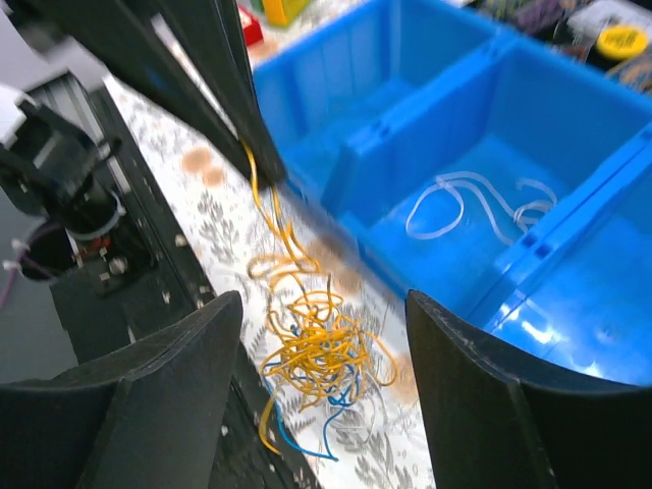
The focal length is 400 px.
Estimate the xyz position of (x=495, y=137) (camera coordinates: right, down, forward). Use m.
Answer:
(0.189, -0.125, 0.445)

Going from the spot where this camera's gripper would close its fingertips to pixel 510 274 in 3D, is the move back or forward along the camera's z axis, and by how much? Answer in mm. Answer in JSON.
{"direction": "forward", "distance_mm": 108}

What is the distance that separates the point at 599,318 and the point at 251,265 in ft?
1.064

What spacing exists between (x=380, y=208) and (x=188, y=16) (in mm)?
310

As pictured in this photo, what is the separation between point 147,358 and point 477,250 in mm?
356

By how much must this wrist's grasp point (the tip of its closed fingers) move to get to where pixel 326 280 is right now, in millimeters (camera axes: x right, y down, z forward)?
(1, 12, 245)

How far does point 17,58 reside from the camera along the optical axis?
57.5 cm

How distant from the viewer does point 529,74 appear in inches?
14.52

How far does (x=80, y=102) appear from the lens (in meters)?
0.595

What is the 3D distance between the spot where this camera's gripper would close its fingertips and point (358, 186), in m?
0.214

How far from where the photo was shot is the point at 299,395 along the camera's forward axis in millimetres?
345

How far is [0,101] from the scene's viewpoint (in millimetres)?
328

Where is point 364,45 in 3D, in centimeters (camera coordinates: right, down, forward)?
(4.3, -23.1, 45.2)

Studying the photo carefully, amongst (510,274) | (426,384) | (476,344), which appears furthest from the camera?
(510,274)

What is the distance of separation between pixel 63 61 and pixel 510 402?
0.762 m

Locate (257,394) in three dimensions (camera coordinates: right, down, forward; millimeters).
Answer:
(-62, 130, 357)

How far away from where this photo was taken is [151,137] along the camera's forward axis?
20.90 inches

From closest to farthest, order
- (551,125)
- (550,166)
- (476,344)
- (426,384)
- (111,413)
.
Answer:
(111,413)
(476,344)
(426,384)
(551,125)
(550,166)

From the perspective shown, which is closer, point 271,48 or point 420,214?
point 420,214

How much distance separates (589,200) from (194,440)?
0.955 ft

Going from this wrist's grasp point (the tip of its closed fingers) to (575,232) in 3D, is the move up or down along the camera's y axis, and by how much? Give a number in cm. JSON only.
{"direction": "up", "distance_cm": 3.0}

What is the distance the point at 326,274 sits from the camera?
1.306ft

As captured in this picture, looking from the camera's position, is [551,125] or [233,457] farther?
[551,125]

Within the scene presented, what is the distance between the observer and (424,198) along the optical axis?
0.423 metres

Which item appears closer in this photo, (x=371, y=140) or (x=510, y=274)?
(x=510, y=274)

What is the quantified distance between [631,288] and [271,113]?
1.262 feet

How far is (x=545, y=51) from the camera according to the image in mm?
352
